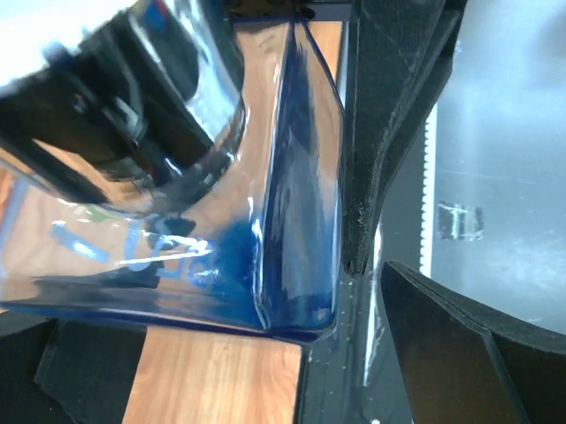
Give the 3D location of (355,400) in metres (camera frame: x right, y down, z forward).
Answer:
(0.076, 0.199, 0.401)

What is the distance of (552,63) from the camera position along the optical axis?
54.7cm

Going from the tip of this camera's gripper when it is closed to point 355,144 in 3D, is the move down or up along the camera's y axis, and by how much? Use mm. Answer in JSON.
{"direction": "up", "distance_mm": 36}

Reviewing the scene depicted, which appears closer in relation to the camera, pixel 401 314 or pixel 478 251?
pixel 401 314

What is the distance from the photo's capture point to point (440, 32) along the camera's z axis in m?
0.105

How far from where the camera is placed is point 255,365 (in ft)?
1.317

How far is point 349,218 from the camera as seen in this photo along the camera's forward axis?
102 mm

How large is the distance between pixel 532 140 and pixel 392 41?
20.88 inches

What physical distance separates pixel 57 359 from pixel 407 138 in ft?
0.375

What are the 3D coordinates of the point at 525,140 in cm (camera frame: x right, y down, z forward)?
(31.8, -9.4, 50.7)

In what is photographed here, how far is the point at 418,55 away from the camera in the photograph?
0.259 ft

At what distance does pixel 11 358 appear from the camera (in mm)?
65

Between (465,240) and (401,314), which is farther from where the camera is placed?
(465,240)

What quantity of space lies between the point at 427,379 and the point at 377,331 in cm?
33.6

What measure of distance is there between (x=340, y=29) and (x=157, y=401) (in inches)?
19.91

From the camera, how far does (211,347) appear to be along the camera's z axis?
401mm

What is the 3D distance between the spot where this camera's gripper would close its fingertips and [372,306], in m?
0.310

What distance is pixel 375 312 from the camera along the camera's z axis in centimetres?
42.7

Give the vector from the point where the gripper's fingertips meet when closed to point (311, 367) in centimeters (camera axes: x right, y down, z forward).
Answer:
(3.6, 14.7, 25.8)

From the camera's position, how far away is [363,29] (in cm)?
7.9

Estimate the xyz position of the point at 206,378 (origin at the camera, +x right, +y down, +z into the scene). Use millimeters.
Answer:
(-80, 174, 392)

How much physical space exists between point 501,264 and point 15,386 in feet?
1.634

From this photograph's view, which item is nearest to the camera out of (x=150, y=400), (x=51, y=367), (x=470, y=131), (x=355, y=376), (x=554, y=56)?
(x=51, y=367)

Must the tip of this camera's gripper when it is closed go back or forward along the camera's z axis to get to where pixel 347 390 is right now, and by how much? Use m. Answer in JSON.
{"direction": "forward", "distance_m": 0.254}

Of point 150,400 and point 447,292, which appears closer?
point 447,292

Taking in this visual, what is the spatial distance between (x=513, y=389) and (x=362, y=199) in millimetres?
51

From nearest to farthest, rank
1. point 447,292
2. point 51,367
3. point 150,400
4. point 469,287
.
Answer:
point 51,367 < point 447,292 < point 150,400 < point 469,287
